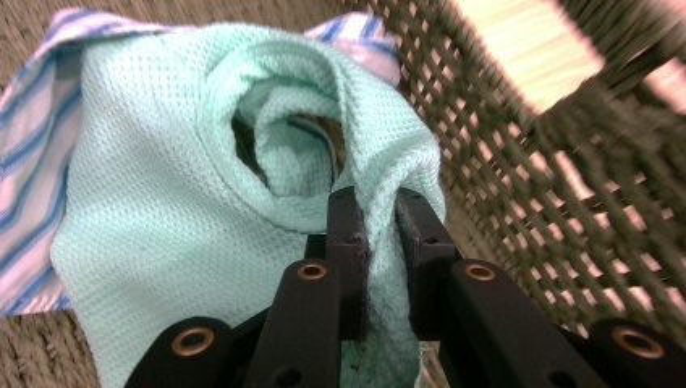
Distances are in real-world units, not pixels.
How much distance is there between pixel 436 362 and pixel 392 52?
0.146m

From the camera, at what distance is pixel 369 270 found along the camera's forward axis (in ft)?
0.274

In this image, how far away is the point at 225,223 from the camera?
0.128 meters

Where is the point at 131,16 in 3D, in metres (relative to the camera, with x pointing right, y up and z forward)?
(-0.112, 0.094, 0.185)

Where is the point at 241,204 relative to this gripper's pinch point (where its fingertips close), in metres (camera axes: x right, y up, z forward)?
(-0.045, 0.004, 0.010)

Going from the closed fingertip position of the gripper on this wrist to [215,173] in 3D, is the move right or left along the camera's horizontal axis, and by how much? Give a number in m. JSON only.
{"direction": "left", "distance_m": 0.052}

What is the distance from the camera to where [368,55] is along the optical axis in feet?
0.535

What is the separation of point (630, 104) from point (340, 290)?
8.8 centimetres

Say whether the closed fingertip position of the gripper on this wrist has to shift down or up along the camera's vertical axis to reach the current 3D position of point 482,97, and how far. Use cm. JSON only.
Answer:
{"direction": "up", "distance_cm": 4.4}

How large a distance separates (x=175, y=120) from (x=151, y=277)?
53mm

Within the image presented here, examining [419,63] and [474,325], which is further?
[419,63]

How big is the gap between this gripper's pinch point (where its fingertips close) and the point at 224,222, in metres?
0.055

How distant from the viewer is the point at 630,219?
10.2cm

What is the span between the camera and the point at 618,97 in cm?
9.1

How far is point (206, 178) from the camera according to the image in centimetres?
11.8

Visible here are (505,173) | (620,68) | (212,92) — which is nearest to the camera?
(620,68)

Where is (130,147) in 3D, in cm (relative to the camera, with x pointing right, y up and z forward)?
(-6.9, 1.5, 11.4)

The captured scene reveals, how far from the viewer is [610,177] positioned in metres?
0.101

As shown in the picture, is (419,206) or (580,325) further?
(580,325)

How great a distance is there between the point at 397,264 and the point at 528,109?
0.247ft

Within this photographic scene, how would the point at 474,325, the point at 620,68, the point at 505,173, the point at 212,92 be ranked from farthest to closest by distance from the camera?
the point at 505,173 → the point at 212,92 → the point at 620,68 → the point at 474,325

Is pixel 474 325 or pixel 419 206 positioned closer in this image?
pixel 474 325

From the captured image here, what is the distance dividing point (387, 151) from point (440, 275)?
0.125 ft

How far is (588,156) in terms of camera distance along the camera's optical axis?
104 millimetres

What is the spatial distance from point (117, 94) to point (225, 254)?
62mm

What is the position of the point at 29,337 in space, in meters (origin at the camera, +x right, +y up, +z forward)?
(-0.124, -0.056, 0.138)

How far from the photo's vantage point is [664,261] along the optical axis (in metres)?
0.099
